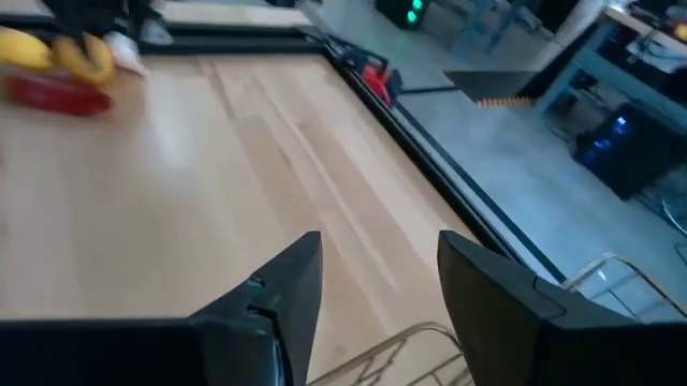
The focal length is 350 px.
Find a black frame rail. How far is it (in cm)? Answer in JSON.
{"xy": [201, 39], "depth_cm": 58.5}
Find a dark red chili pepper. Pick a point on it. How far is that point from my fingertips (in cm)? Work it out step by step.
Where the fingertips would meet: at (375, 250), depth ≈ 10.9 cm
Dark red chili pepper: at (54, 92), depth ≈ 39.7 cm
Ahead = object depth − fingertip depth = 39.7 − 10.9 = 28.8 cm
Right of the fingertips ≈ -34.1 cm
Down from the fingertips ≈ -13.2 cm
Straight-line distance = √(ahead² + right² + down²) = √(28.8² + (-34.1)² + (-13.2)²) = 46.5 cm
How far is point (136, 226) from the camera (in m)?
0.345
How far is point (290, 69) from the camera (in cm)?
62.6
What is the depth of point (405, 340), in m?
0.345
